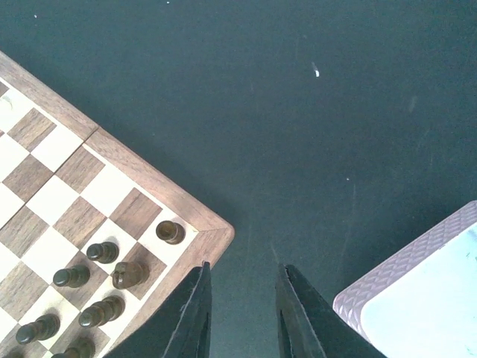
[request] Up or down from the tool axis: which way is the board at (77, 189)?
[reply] It's down in the gripper's frame.
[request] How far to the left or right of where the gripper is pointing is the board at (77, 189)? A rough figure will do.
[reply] Approximately 13 centimetres to the left.
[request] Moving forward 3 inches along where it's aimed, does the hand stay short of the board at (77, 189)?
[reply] yes
